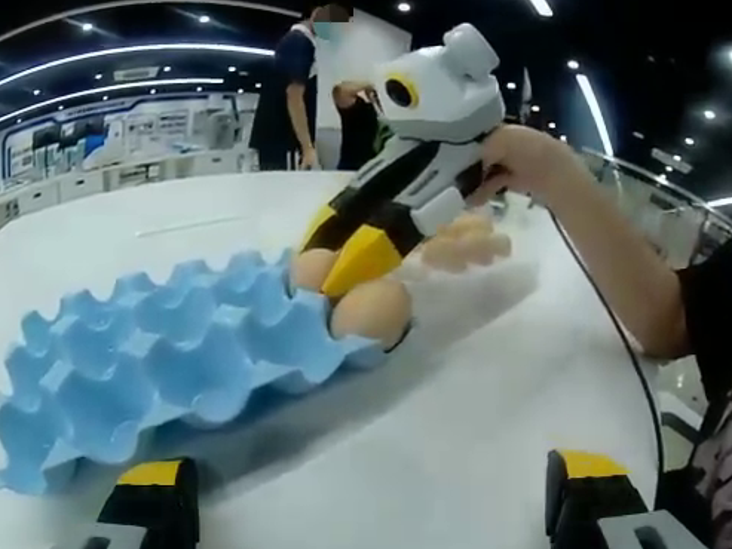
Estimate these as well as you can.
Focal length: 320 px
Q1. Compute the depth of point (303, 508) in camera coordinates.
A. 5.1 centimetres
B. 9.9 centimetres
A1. B.

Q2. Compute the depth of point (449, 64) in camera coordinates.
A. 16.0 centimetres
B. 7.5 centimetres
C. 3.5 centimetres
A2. A.

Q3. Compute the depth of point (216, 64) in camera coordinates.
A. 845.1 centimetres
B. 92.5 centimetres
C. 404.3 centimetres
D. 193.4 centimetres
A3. C.

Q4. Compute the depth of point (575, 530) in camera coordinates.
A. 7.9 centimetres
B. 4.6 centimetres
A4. B.

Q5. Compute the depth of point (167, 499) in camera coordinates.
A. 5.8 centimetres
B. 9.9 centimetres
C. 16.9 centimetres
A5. A.

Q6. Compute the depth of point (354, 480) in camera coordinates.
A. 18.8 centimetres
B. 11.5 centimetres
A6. B.

